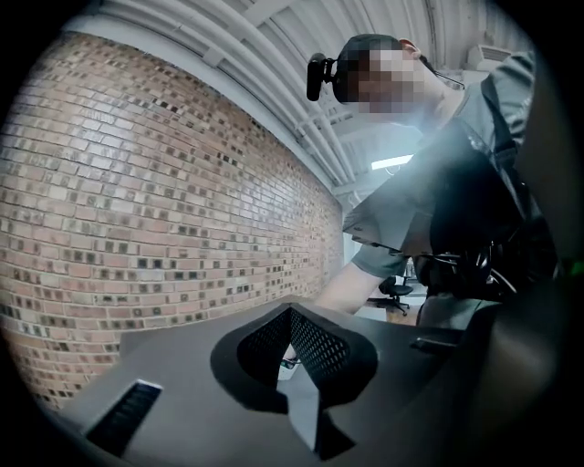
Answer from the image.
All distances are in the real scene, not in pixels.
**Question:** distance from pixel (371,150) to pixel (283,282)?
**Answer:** 101.1 inches.

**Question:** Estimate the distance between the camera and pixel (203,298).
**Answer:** 25.8 inches.

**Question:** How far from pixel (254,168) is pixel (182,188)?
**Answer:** 24.9 inches.

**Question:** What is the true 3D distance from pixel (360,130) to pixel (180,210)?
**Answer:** 86.0 inches.

